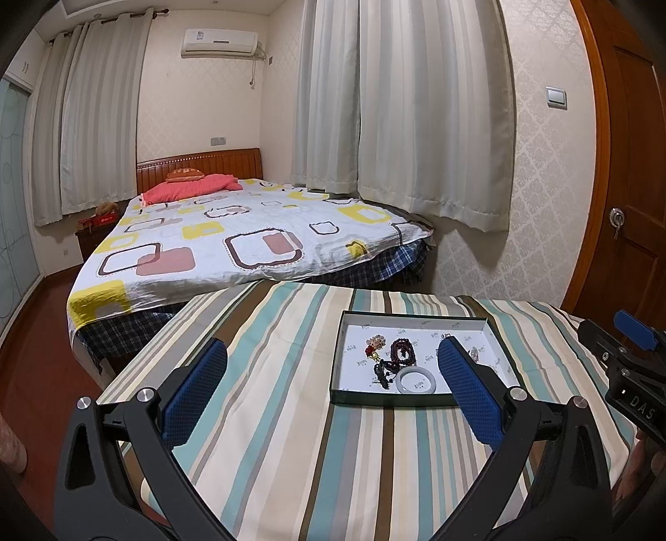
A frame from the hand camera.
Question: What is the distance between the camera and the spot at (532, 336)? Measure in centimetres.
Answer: ~47 cm.

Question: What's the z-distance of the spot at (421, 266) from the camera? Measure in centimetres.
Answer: ~126 cm.

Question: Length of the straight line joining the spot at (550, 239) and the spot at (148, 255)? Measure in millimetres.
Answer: ~1460 mm.

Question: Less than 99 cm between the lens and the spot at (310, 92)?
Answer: No.

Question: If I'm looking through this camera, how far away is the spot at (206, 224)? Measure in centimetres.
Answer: ~102 cm.

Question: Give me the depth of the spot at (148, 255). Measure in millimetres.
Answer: ~687 mm.

